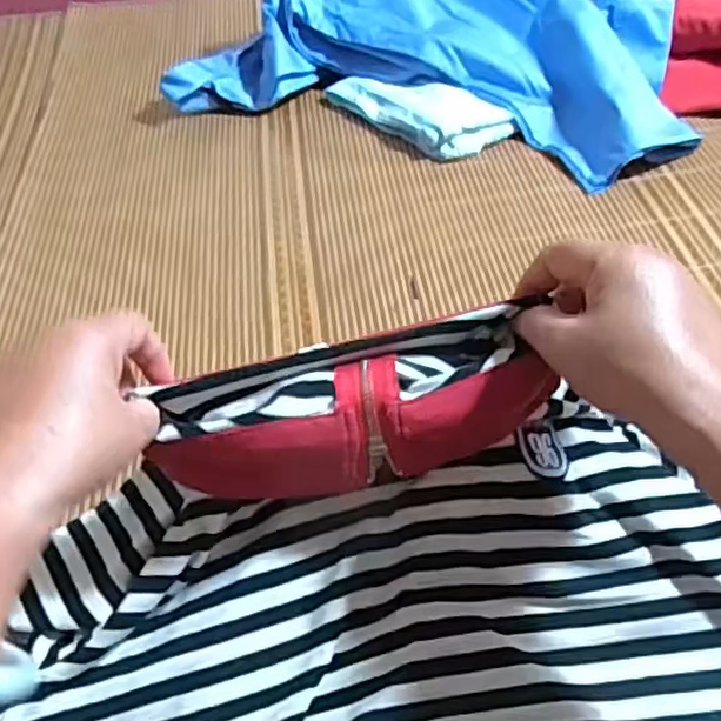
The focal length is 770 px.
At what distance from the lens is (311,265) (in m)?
0.67

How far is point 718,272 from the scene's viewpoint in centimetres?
64.0

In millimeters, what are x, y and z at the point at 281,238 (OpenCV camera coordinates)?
(-72, -112, 703)

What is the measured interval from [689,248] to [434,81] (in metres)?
0.34

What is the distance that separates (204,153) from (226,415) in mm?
490

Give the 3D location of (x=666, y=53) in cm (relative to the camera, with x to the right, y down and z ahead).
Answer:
(31.9, -32.0, 80.2)

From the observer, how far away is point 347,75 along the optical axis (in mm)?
848

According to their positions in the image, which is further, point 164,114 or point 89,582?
point 164,114

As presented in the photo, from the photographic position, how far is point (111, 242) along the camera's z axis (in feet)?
2.37

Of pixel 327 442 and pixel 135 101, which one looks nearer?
pixel 327 442

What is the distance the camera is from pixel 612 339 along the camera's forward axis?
338 mm

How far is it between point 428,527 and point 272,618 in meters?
0.10

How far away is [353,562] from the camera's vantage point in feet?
1.43

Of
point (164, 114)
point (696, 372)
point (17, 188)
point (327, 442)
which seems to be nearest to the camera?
point (696, 372)

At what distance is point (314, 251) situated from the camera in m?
0.69

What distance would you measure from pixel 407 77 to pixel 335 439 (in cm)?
56.2

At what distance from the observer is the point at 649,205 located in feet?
2.32

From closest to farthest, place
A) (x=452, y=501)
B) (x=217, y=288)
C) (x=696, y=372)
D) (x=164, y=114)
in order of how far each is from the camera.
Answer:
(x=696, y=372)
(x=452, y=501)
(x=217, y=288)
(x=164, y=114)

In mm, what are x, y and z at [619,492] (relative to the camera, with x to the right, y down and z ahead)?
(150, 77, 445)

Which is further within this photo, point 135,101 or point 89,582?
point 135,101

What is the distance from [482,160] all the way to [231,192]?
25.5 centimetres

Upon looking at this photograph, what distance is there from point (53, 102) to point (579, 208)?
2.003 ft

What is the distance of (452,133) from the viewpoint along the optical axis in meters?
0.76
